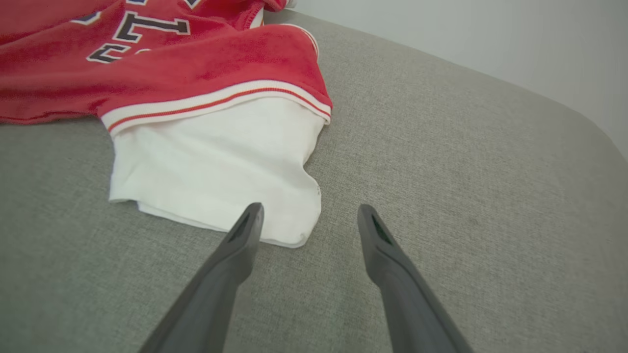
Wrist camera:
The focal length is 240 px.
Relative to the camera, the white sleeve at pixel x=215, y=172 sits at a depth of 15.5 cm.
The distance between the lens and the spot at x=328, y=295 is 13.4 cm.
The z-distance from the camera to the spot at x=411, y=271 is 7.2 cm.
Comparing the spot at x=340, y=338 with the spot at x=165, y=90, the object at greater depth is the spot at x=165, y=90.
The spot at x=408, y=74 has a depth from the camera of 26.6 cm.
